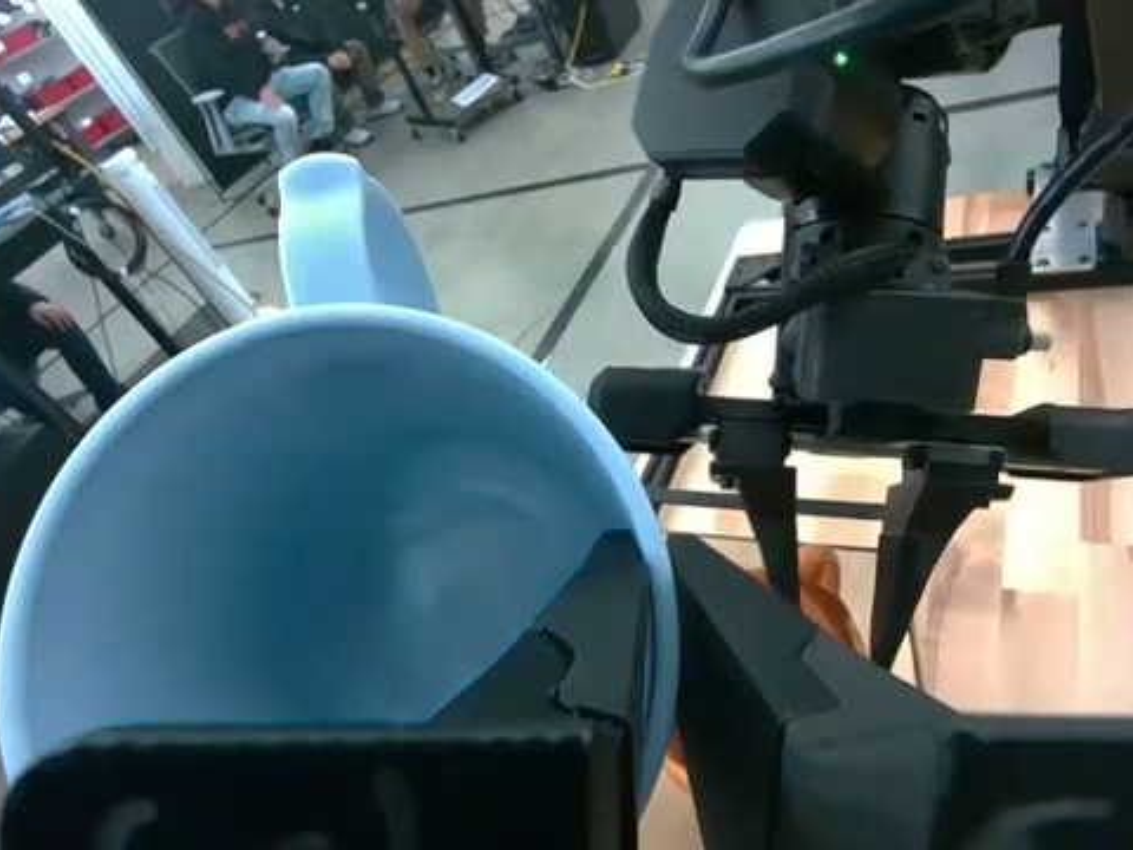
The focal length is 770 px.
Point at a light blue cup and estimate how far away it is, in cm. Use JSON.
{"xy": [329, 508], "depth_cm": 13.9}
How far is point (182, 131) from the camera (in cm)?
482.6
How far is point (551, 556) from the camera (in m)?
0.14
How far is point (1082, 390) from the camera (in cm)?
60.1
